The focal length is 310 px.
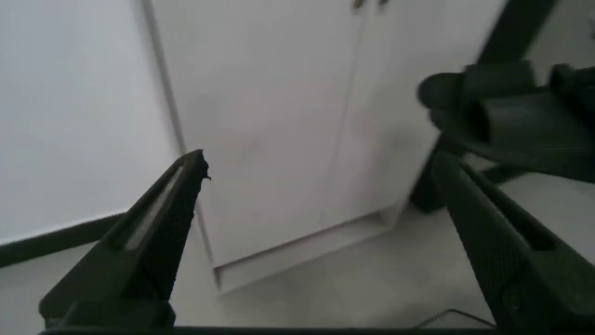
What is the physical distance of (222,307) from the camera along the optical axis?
2.020ft

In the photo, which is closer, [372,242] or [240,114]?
[240,114]

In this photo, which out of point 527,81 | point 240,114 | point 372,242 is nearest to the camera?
point 527,81

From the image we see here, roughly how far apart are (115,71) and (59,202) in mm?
281

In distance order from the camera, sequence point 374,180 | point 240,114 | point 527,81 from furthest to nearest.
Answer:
1. point 374,180
2. point 240,114
3. point 527,81

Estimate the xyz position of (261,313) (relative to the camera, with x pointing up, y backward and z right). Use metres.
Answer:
(-0.287, -0.617, -0.066)

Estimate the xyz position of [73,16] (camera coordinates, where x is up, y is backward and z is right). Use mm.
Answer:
(208, -406, -295)

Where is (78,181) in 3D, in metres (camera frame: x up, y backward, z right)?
(-0.019, -0.554, -0.393)

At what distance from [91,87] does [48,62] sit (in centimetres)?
5.8

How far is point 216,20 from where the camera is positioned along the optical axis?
261 mm

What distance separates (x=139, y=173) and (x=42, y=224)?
199 mm

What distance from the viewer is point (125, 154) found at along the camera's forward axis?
0.562 metres

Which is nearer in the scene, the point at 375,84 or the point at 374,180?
the point at 375,84

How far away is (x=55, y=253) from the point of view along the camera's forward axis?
64.3 cm

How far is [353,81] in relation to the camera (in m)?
0.384

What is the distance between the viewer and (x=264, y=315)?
24.14 inches

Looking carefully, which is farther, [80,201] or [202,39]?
[80,201]

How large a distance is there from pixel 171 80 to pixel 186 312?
499 mm

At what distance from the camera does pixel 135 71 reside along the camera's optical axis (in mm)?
480

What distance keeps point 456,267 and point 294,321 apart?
0.412 metres

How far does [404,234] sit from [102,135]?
0.700m

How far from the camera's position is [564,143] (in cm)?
20.0

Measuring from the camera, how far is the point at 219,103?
316mm
